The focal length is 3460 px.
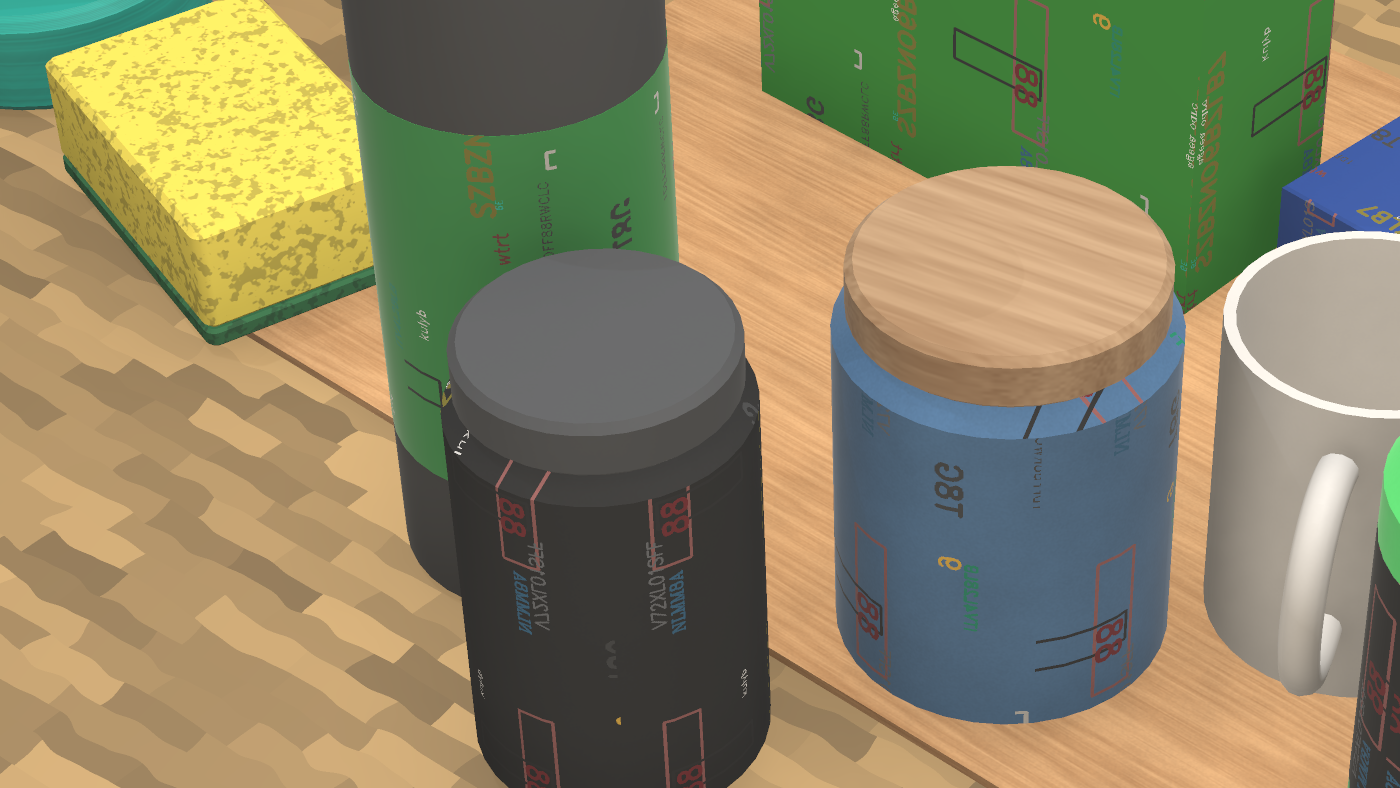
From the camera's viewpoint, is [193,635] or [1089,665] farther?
[193,635]

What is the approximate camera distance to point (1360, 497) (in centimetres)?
81.4

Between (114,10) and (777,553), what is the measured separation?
0.302 meters

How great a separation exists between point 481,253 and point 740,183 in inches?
8.89

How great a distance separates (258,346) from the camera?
3.232ft

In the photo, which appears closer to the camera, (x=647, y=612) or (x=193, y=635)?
(x=647, y=612)

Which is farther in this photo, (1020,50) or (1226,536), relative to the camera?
(1020,50)

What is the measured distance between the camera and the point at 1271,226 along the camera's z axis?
3.243 feet

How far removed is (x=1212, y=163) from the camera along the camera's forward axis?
94.8 cm

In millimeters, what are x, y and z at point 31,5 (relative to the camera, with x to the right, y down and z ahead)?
(-205, -119, 1063)

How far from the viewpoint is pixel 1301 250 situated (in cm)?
85.0

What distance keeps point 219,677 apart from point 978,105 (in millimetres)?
280

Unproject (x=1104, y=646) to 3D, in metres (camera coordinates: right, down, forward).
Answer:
(0.098, 0.061, 0.837)

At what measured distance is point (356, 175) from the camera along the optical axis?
0.975m

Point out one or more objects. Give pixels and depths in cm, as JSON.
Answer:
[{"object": "mug", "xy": [1303, 455], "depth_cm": 81.3}]

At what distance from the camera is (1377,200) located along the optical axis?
95.0cm

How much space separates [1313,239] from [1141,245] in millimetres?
65

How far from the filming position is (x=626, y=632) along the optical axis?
2.589ft
